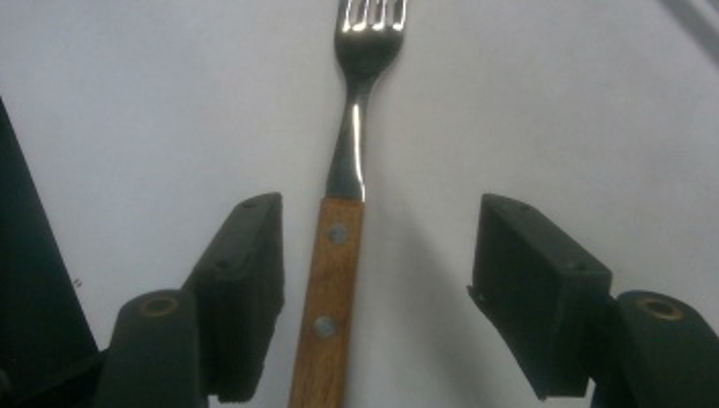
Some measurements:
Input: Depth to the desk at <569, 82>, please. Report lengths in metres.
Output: 0.148 metres.
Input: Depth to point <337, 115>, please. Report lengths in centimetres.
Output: 15.1 centimetres.
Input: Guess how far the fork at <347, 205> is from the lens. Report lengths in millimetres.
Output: 138 millimetres.
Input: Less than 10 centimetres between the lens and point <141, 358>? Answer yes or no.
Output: Yes.
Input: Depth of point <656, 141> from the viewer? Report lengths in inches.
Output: 5.6 inches.
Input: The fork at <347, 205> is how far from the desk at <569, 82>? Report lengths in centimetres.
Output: 8.4 centimetres.
